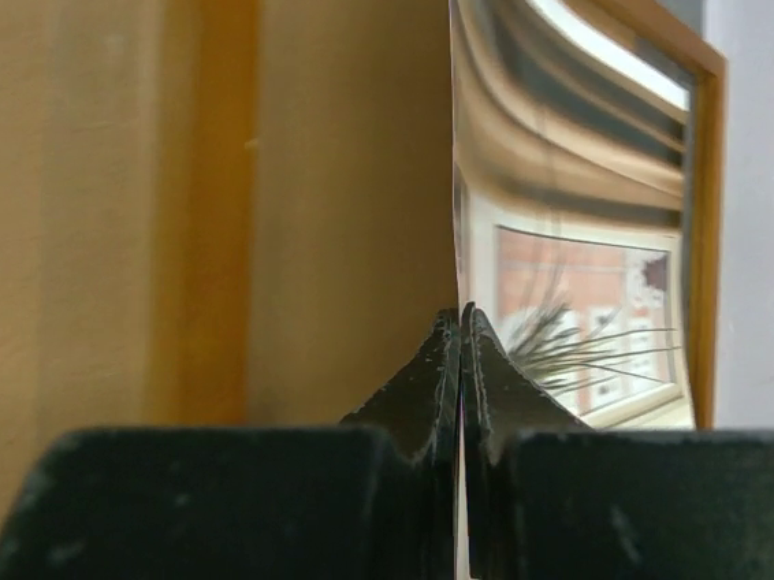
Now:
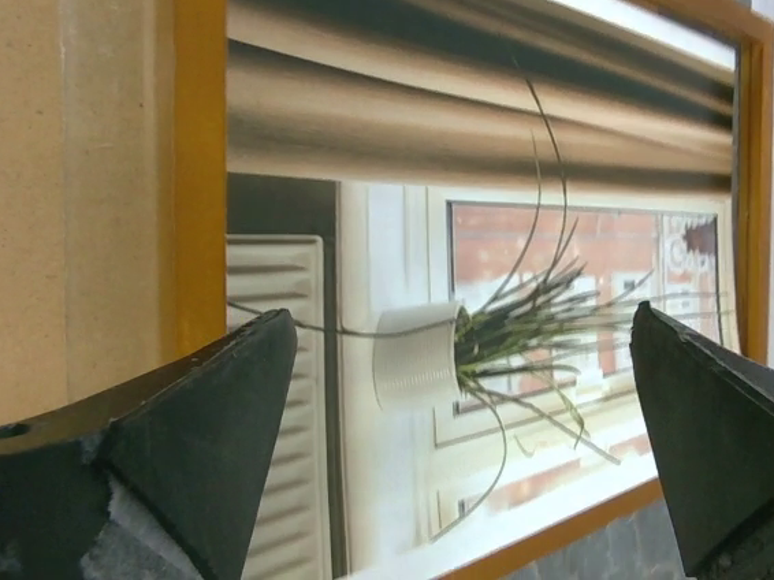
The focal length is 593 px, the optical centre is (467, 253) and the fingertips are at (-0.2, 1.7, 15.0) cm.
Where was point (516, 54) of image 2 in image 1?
[527, 74]
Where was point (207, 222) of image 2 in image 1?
[227, 222]
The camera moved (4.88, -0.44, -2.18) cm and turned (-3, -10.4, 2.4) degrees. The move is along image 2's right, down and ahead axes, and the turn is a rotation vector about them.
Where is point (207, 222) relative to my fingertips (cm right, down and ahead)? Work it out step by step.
In image 1: (227, 222)
Lens distortion: small
Without the rotation = (227, 222) rotated by (3, 10.4, -2.4) degrees = (343, 201)
Disparity in x = 343 - 207 = 136 px
Pixels from centre = 343 - 467 = -124 px
Depth = (focal length * move right - pixels from centre * move ahead) / disparity = (593 * 4.88 - (-124) * (-2.18)) / 136 = (2893.84 - 270.32) / 136 = 2623.52 / 136 = 19.3 cm
Right of the camera = (x - centre x) * depth / focal length = (207 - 467) * 19.3 / 593 = -8.5 cm
Down from the camera = (y - centre y) * depth / focal length = (222 - 253) * 19.3 / 593 = -1.0 cm
From the fingertips = (right, down, depth) - fingertips = (-8.5, -1.0, 19.3) - (-0.2, 1.7, 15.0) = (-8.3, -2.7, 4.3) cm
Would the fingertips close on that exact spot? no
